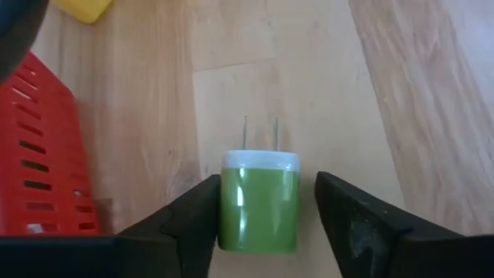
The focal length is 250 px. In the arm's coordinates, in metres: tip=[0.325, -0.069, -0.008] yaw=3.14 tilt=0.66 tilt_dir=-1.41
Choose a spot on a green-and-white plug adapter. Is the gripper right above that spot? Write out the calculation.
Green-and-white plug adapter: at (260, 201)
Going straight down, the gripper lands at: (271, 185)
Gap right in the picture ≈ -0.003 m
Gap up in the picture ≈ -0.009 m
Picture right, in the arm's axes = (cos(yaw), sin(yaw)) = (cos(3.14), sin(3.14)) = (-1.000, 0.002)
Picture up, in the arm's axes = (-sin(yaw), cos(yaw)) = (-0.002, -1.000)
Move = gap right × picture right + gap up × picture up = -0.003 × (-1.000, 0.002) + (-0.009) × (-0.002, -1.000) = (0.003, 0.009) m
Target = tip + move = (0.325, -0.069) + (0.003, 0.009) = (0.328, -0.060) m
Length of the move = √(0.003² + 0.009²) = 0.009 m
Lined up (within 0.02 m)? 0.009 < 0.02, so yes
